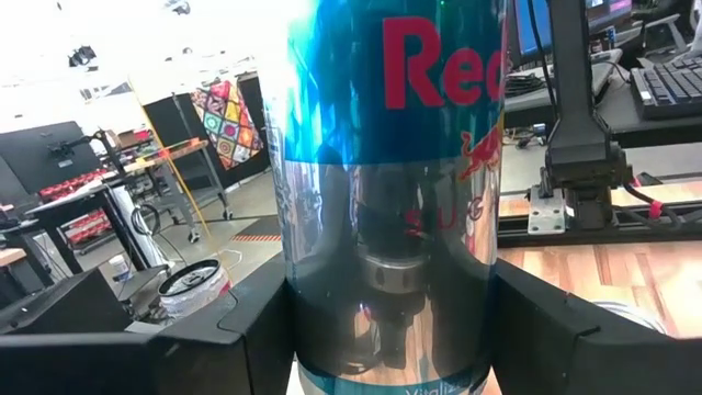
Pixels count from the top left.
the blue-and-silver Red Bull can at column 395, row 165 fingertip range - 0.052 meters
